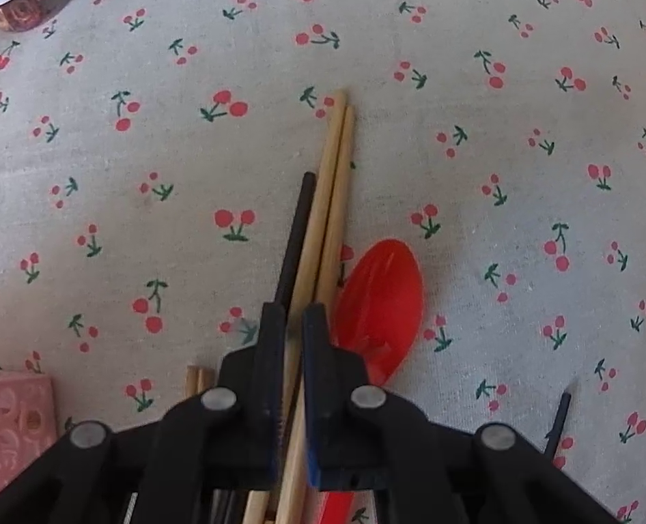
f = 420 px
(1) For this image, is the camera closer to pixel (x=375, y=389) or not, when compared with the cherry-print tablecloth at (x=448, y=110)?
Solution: yes
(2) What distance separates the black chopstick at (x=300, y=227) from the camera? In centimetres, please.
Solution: ~14.0 cm
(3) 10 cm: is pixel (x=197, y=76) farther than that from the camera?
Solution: yes
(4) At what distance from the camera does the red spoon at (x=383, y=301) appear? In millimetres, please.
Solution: ~134 mm
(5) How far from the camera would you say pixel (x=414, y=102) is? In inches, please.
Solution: ~5.8 in
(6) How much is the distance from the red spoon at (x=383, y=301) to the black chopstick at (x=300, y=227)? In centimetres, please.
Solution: ~3.7 cm
